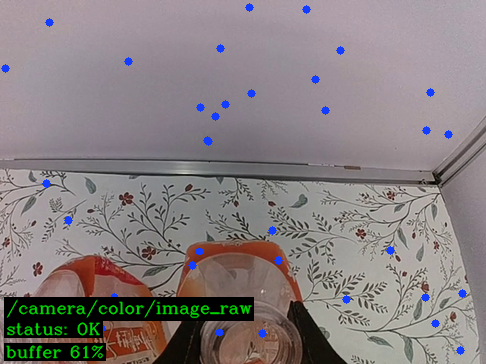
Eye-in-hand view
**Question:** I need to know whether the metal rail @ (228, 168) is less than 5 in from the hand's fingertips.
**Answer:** no

